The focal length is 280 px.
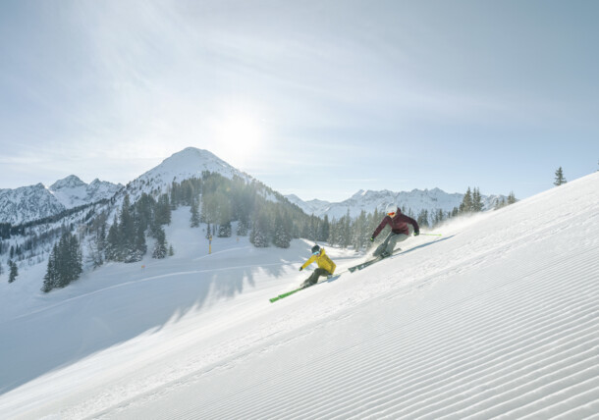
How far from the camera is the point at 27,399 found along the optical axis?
10031mm

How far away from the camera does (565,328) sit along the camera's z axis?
2760mm

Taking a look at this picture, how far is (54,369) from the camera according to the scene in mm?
15297

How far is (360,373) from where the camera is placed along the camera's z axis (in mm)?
3604

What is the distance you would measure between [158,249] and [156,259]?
2.07 m

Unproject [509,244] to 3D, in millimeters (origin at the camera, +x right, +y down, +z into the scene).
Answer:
(5298, 881, 6969)

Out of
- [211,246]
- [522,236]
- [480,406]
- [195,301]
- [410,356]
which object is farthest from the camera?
[211,246]

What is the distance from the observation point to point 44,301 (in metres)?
41.4

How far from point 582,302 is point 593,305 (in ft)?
0.50

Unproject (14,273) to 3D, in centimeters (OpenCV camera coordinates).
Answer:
(-6168, 1369, 5962)

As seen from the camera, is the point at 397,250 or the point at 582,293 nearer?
the point at 582,293

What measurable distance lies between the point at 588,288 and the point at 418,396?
102 inches

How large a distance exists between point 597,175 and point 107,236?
73555 mm

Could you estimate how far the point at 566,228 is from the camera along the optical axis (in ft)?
21.2

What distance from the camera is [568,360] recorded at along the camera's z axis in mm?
2293

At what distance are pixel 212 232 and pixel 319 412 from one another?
246 feet

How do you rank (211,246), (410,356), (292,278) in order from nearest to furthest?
(410,356) < (292,278) < (211,246)

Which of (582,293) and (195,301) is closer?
(582,293)

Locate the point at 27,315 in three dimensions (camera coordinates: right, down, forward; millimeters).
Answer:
(-28292, 11000, 28734)

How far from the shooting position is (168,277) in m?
33.0

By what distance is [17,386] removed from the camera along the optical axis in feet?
46.7

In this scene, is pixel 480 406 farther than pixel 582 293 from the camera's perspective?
No

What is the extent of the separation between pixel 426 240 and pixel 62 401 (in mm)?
14140
